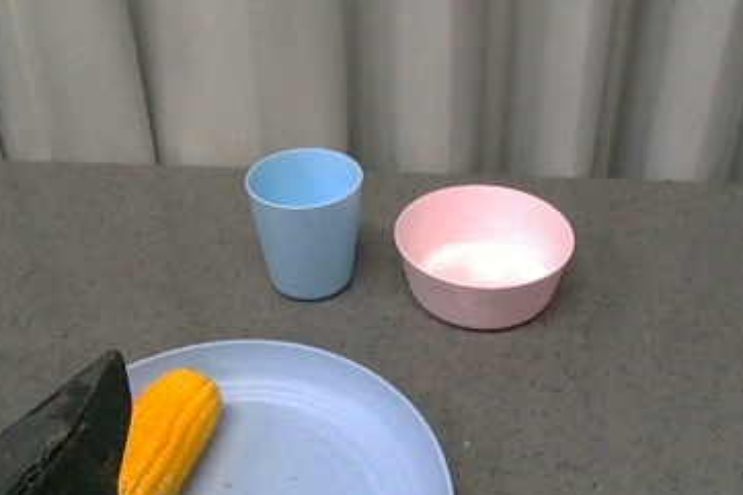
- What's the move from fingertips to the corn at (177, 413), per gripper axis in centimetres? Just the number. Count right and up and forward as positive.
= [-11.2, -23.7, +22.6]
